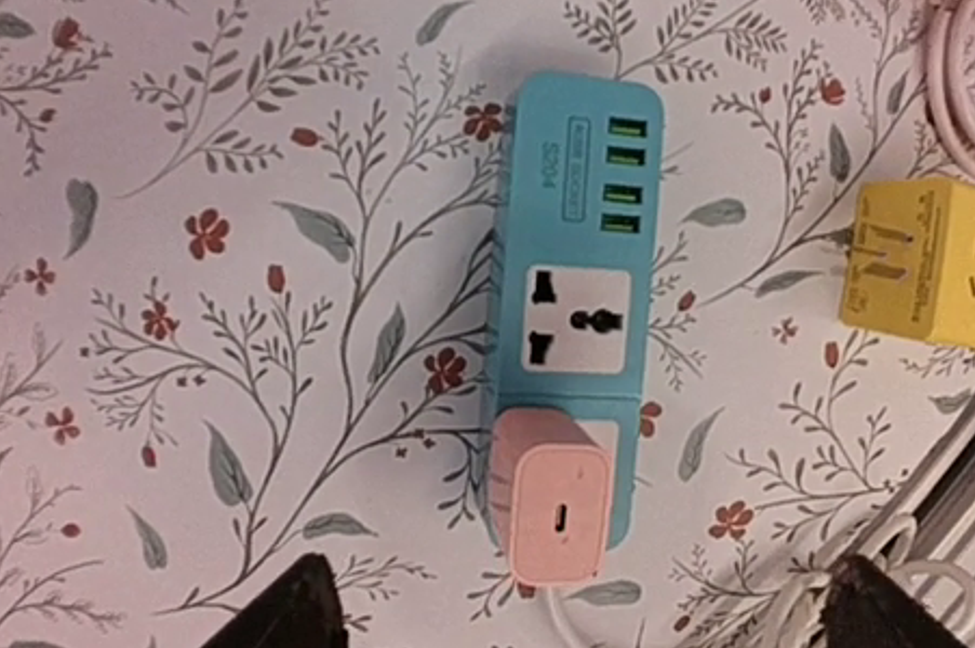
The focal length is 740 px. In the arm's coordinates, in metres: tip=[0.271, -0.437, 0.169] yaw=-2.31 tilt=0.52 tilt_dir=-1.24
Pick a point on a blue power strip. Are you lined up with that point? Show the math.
Blue power strip: at (584, 281)
Going straight down, the gripper lands at: (460, 378)
Gap right in the image ≈ 0.037 m
Gap up in the image ≈ 0.037 m
Image right, in the arm's axes = (cos(yaw), sin(yaw)) = (cos(-2.31), sin(-2.31)) = (-0.674, -0.739)
Image up, in the arm's axes = (-sin(yaw), cos(yaw)) = (0.739, -0.674)
Move = gap right × image right + gap up × image up = 0.037 × (-0.674, -0.739) + 0.037 × (0.739, -0.674) = (0.002, -0.052) m
Target = tip + move = (0.271, -0.437) + (0.002, -0.052) = (0.273, -0.489) m
Length of the move = √(0.002² + (-0.052)²) = 0.052 m
Lined up (within 0.02 m)? 0.052 ≥ 0.02, so no
